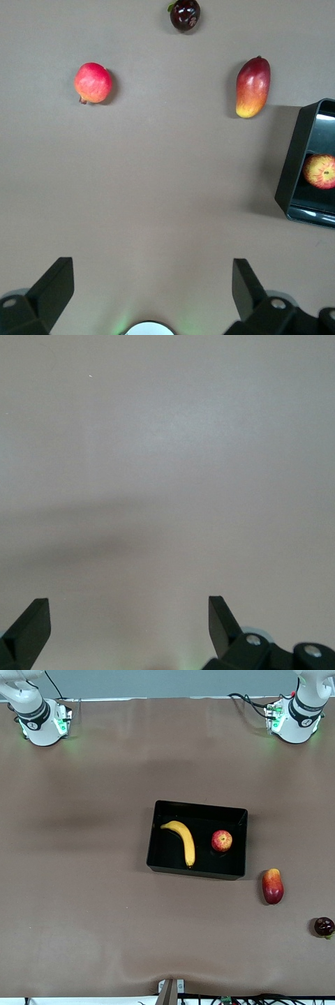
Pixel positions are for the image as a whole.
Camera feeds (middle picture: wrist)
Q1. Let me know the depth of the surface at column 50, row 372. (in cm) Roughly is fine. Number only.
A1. 56

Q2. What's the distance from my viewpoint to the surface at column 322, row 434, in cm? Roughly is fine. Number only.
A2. 62

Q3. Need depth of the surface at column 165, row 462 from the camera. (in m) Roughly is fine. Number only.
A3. 0.61

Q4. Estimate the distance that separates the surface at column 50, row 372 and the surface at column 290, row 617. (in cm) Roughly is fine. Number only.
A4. 80

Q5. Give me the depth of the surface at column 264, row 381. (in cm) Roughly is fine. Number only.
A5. 59

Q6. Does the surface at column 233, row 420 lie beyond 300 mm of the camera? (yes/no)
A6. Yes

